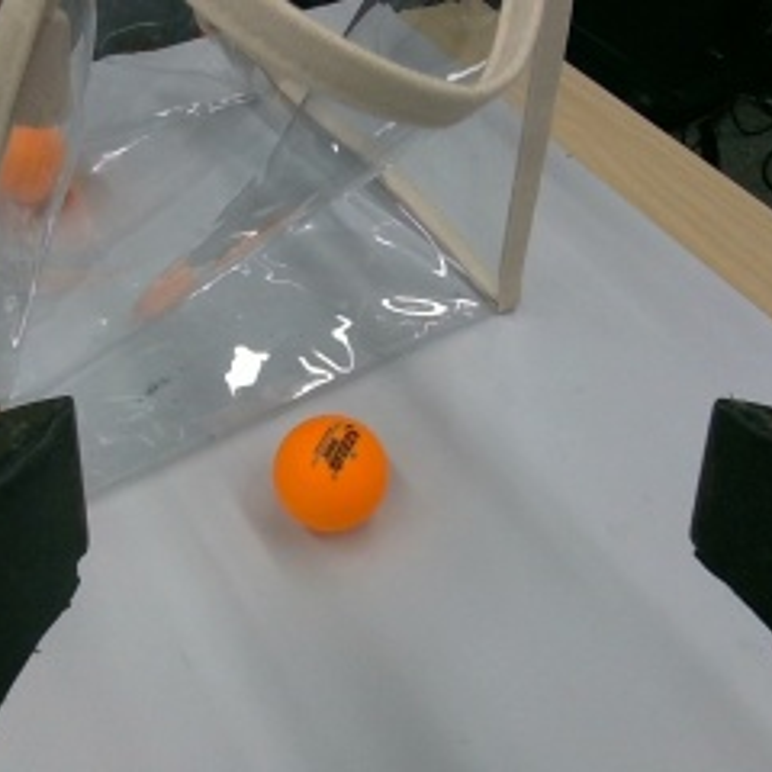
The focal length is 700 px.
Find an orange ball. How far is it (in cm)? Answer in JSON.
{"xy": [329, 458], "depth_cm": 22.6}
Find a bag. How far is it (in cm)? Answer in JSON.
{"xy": [172, 201], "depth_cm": 35.2}
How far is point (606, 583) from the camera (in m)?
0.247
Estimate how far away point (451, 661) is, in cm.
22.9
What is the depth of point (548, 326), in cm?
31.5
